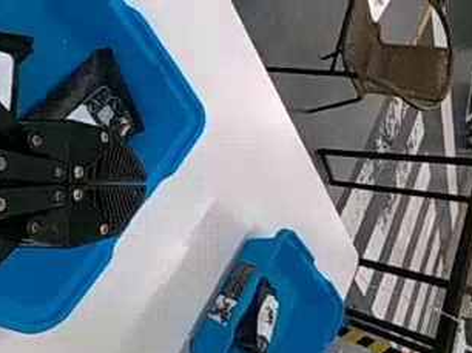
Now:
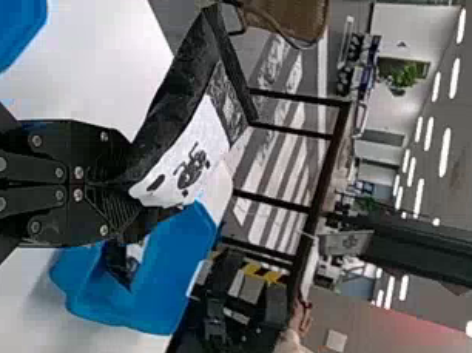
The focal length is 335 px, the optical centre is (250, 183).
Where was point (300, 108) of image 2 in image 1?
[424, 168]
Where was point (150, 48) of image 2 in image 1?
[279, 133]
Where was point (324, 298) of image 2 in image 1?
out of view
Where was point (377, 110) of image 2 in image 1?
out of view
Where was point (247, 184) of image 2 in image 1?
[368, 251]
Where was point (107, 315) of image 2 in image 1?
out of view
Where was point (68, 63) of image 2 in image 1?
[214, 156]
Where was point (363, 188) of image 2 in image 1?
out of view
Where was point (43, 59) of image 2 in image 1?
[196, 155]
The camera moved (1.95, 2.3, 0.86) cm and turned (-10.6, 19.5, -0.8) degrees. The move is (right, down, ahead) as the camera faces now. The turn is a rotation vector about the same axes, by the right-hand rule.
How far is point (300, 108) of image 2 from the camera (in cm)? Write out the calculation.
Match in image 1: (424, 168)
Lens distortion: small
Without the rotation = (424, 168) rotated by (10.6, -19.5, 0.8) degrees = (299, 111)
Parallax in y = 111 − 108 = 3 px, too small to triangulate
Depth by eye ≈ 489.1 cm
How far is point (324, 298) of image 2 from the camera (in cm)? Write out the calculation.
Match in image 1: out of view, so can't triangulate
Depth by eye ≈ 256.6 cm
